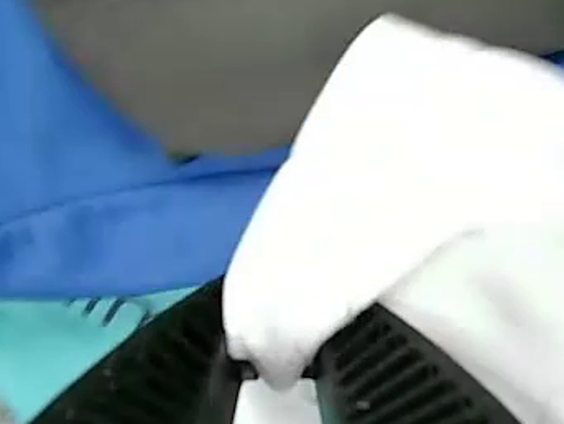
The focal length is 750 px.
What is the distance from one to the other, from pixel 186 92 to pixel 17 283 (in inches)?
2.52

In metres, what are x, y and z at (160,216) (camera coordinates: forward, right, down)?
(0.177, -0.028, 0.001)

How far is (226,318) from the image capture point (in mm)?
118

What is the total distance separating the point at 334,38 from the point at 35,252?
0.09 metres

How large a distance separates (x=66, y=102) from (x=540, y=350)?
123 millimetres

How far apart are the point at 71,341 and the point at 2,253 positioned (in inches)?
1.44

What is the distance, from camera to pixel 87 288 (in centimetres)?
18.3

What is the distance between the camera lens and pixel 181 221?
0.17 meters

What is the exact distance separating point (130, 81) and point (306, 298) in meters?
0.08

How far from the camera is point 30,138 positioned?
0.615 feet

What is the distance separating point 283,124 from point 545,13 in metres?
0.06

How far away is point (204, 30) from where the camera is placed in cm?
16.7

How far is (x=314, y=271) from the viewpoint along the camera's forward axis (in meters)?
0.12

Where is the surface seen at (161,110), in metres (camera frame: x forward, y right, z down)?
(0.175, -0.028, -0.024)

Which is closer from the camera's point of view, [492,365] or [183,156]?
[492,365]

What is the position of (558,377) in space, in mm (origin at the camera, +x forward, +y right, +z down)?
(139, 51, 30)

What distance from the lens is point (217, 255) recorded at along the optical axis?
0.17 meters

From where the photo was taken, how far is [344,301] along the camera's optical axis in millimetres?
122

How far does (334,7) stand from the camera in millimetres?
159

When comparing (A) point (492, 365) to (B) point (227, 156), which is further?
(B) point (227, 156)
